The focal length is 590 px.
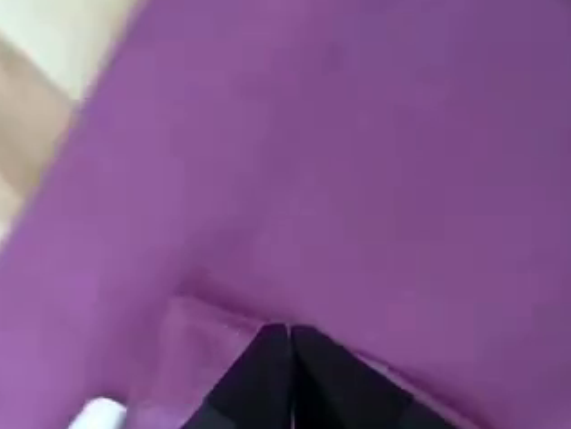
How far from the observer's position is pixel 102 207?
0.13m

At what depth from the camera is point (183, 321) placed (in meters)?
0.13

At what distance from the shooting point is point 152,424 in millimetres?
142

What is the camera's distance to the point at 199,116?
0.12 metres

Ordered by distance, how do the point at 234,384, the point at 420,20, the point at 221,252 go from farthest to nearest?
the point at 221,252 > the point at 420,20 > the point at 234,384

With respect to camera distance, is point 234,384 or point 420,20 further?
point 420,20

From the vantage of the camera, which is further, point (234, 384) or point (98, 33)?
point (98, 33)

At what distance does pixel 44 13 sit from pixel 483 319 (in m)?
0.11

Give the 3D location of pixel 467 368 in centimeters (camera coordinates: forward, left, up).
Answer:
(12.1, -3.7, -3.2)

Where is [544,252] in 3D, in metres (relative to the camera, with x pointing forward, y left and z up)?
(0.111, -0.047, -0.007)

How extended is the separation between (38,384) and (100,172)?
0.06 meters

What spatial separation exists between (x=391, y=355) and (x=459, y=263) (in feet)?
0.08

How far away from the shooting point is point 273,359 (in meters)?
0.09

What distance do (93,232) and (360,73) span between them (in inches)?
2.70

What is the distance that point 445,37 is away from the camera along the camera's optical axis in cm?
10.4

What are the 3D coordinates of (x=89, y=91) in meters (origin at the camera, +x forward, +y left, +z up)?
(0.124, 0.042, 0.026)

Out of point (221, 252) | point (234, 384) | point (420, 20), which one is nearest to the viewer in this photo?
point (234, 384)

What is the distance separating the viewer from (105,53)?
0.12 metres

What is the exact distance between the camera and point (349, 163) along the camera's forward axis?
11.5 centimetres

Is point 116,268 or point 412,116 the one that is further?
point 116,268

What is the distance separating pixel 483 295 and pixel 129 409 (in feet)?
0.29

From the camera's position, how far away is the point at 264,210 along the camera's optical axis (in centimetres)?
12.1

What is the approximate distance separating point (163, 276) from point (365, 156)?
0.170 ft
